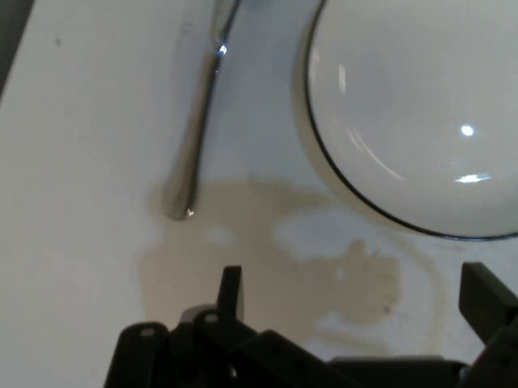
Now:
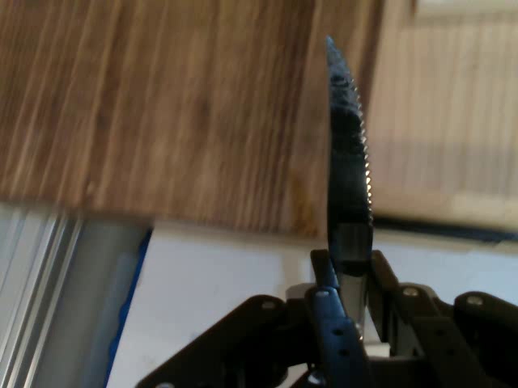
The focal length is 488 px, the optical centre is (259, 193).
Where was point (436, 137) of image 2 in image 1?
out of view
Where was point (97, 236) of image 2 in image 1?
out of view
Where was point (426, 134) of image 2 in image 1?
out of view
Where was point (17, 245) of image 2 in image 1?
out of view
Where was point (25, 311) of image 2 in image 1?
out of view
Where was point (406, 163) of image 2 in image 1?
out of view
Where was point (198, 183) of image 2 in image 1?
out of view
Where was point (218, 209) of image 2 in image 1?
out of view
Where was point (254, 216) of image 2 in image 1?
out of view
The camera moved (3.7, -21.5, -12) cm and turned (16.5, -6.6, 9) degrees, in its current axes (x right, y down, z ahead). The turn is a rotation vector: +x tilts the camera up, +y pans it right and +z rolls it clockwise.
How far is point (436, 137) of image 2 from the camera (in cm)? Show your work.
Match in image 1: out of view, so can't triangulate
Depth by eye: about 43.9 cm
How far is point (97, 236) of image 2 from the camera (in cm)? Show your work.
Match in image 1: out of view, so can't triangulate
Depth by eye: about 83.3 cm
